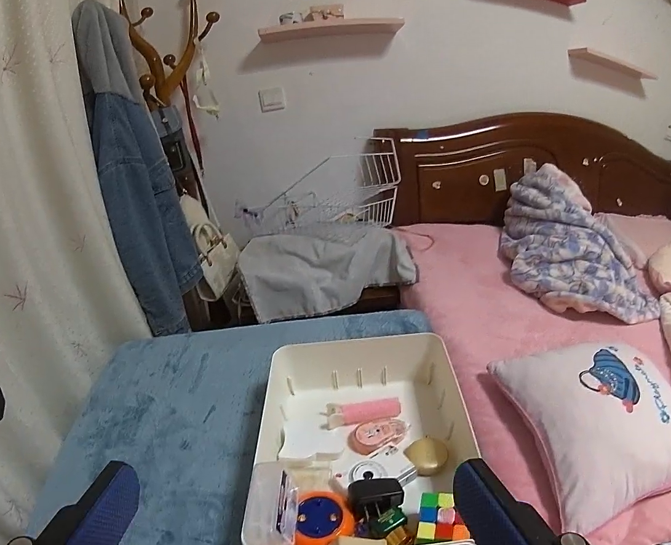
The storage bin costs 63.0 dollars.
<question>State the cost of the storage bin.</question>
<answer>63.0 dollars</answer>
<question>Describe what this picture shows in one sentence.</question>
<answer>A bedroom with a pink-covered bed and a dark wooden headboard, with a white bin of assorted small items in front next to a blue-covered surface.</answer>
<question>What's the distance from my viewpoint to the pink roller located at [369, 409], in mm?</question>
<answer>498 millimetres</answer>
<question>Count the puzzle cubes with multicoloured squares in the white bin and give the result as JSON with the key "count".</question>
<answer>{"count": 1}</answer>
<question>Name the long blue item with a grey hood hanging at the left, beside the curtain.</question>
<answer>A denim jacket</answer>
